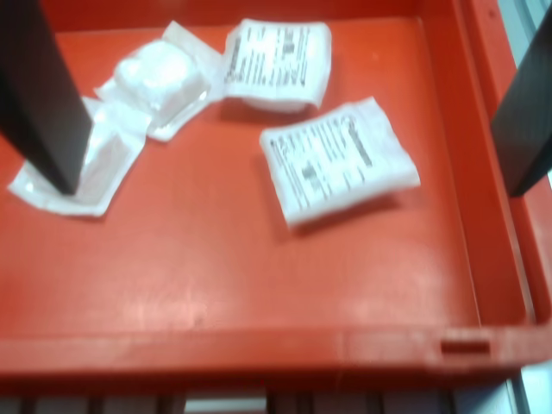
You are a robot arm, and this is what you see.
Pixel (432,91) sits 39.0 cm from the camera.
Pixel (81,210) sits 35.2 cm from the camera.
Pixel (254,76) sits 36.5 cm from the camera.
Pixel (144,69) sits 37.3 cm from the camera.
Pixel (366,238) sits 34.0 cm from the camera.
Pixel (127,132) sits 37.5 cm from the camera.
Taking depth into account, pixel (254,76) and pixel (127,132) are 9.9 cm apart.
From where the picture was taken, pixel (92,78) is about 40.6 cm away.
